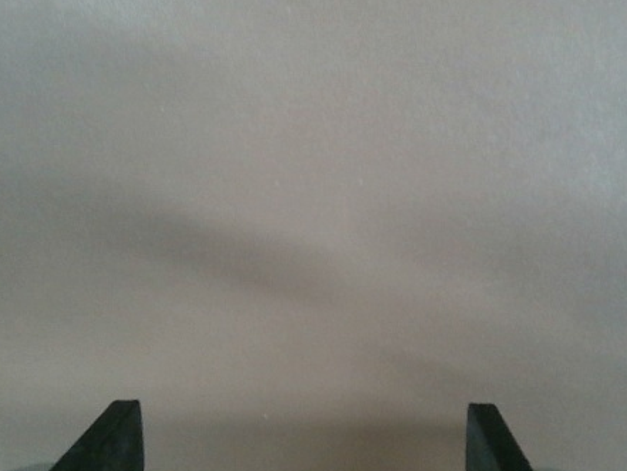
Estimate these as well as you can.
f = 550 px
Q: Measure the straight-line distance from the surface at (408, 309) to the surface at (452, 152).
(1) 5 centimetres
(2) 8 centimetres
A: 2
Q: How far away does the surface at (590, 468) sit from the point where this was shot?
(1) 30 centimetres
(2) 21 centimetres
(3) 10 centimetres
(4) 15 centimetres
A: 1
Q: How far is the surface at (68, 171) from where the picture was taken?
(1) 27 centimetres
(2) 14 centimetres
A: 1
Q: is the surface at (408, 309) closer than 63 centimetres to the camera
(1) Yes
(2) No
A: 1
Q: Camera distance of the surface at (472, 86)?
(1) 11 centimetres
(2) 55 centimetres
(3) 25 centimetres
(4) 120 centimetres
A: 3
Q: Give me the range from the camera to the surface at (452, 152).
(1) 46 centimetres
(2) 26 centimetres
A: 2
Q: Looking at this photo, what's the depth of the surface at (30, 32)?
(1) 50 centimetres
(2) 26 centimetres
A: 2
